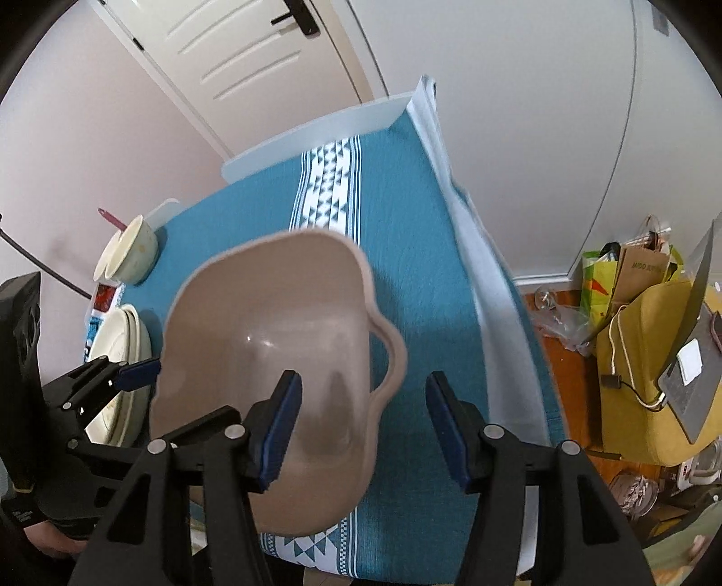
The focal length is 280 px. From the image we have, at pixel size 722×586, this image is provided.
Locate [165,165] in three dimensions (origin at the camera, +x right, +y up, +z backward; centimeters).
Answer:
(-91.9, 68.4, -94.4)

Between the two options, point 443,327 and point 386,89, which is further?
point 386,89

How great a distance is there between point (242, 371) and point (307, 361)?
0.05 metres

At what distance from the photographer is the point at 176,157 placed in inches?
39.08

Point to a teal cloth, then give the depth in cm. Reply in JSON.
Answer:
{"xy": [420, 252], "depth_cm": 19.3}

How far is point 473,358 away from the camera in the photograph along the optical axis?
0.15 metres

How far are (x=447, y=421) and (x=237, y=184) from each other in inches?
15.73

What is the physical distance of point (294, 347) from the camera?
0.19 m

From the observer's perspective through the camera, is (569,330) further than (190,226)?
Yes

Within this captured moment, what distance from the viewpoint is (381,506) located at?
0.427ft

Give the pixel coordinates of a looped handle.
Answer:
[388, 360]

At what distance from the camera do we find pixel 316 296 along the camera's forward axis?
0.590 feet

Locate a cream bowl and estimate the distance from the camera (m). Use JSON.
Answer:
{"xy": [131, 252], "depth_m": 0.318}

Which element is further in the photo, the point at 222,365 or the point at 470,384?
the point at 222,365

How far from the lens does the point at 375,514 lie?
0.13m

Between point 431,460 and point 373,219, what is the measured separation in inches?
7.30

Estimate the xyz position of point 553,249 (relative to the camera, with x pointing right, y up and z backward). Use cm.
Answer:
(62.1, 18.9, -70.6)

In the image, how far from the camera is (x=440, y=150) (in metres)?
0.17

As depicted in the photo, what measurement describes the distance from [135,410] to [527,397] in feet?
1.11

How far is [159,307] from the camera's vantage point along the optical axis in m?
0.30
